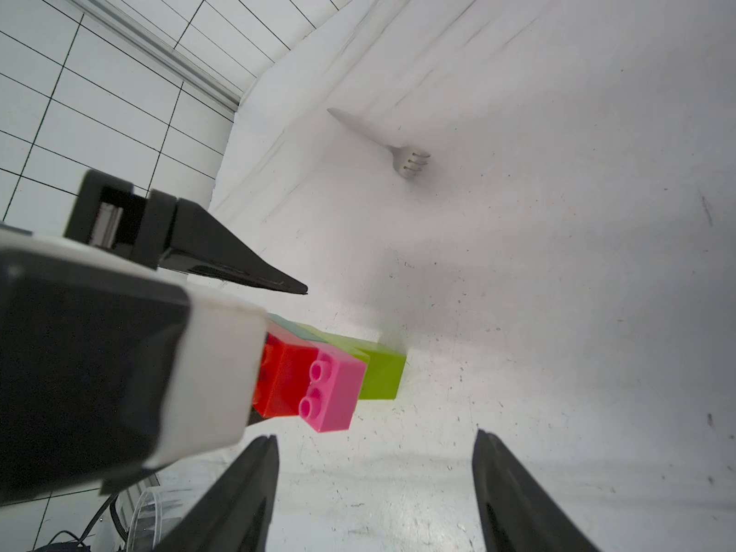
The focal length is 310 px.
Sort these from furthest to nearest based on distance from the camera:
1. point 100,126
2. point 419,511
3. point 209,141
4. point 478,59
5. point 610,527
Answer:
point 209,141, point 100,126, point 478,59, point 419,511, point 610,527

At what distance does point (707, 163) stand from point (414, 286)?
0.168 m

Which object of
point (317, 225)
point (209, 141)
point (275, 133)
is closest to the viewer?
point (317, 225)

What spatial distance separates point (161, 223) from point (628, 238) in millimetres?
219

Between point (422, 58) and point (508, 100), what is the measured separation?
122 mm

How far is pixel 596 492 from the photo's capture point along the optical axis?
14.0cm

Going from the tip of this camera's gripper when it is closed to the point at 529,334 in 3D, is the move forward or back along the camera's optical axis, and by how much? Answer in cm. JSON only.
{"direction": "forward", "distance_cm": 8.2}

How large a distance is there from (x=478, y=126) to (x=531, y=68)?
1.88 inches

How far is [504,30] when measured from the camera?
0.244 meters

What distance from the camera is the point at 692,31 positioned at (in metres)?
0.160

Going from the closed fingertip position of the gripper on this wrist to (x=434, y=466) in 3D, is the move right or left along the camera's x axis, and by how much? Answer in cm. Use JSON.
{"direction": "right", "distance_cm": 4.1}

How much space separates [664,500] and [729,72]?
0.186 metres

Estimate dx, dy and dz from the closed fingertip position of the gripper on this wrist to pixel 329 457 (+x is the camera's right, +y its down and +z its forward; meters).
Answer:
(-0.034, 0.090, 0.163)

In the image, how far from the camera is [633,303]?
0.488ft

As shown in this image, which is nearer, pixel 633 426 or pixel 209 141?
pixel 633 426

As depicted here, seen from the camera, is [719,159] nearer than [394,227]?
Yes

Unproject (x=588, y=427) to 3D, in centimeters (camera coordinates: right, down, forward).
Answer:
(10.8, 6.9, 14.9)

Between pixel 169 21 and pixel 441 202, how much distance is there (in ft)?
2.142

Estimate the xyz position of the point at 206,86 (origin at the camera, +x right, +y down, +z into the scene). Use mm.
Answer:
(-357, -390, 689)

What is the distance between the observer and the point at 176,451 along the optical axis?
0.061 meters

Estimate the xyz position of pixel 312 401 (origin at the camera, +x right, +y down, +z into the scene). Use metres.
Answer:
(-0.026, 0.054, 0.144)

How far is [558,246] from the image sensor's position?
17.8 cm

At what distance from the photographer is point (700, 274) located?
13.5cm

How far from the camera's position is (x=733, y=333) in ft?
0.408

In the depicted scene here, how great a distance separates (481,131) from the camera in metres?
0.234

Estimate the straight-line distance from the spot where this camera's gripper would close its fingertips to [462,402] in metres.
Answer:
0.116

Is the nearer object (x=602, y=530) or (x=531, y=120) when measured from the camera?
(x=602, y=530)
